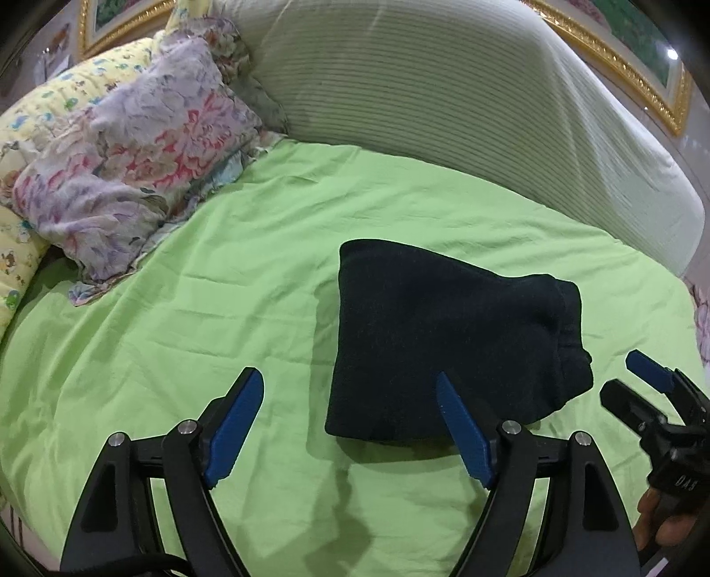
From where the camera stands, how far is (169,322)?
0.241 meters

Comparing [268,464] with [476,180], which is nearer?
[268,464]

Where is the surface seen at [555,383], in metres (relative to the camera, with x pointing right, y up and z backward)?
(0.187, -0.080, -0.194)

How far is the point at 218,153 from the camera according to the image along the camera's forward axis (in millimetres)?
346

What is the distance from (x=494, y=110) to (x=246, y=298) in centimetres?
49.2

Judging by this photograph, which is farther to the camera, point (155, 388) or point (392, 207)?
point (392, 207)

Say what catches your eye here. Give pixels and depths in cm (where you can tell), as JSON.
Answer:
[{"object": "dark navy fleece pants", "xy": [448, 346], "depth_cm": 20.6}, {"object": "light green bed sheet", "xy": [221, 311], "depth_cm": 26.0}, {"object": "floral pillow", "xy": [132, 160]}, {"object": "striped off-white headboard cushion", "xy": [443, 98], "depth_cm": 35.6}]

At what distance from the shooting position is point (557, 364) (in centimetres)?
19.9

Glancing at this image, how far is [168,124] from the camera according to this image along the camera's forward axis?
0.259m

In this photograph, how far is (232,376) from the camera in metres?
0.226

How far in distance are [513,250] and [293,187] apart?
337 millimetres

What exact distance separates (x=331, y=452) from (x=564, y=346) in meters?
0.234

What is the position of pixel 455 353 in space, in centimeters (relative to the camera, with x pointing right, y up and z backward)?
(8.1, -4.5, -20.4)

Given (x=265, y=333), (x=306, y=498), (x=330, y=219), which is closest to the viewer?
(x=306, y=498)

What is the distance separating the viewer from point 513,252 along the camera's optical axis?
1.173ft

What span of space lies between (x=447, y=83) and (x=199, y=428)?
0.519 metres

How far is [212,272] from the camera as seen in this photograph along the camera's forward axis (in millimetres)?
284

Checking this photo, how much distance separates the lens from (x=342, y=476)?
0.614 ft
